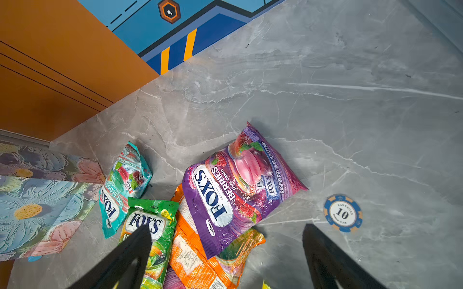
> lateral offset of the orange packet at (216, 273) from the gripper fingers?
1.1cm left.
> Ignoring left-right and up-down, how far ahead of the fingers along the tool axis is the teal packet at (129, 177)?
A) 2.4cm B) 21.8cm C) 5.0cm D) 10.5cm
B
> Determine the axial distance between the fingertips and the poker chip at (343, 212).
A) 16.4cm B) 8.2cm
B
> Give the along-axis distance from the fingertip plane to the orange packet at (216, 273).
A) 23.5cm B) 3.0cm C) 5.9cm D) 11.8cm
C
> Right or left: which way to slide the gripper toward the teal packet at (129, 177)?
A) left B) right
A
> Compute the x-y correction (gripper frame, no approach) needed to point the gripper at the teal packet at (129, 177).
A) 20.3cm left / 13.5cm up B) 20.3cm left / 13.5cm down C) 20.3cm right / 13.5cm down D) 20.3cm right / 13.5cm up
B
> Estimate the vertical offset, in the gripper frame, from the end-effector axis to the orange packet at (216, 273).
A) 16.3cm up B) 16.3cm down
B
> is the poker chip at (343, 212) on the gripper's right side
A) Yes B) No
A
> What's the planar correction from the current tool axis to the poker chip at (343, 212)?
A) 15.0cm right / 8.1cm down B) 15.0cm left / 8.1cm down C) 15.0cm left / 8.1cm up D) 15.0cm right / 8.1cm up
A
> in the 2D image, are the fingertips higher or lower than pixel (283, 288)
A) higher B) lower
A
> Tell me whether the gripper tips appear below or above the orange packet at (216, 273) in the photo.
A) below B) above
B
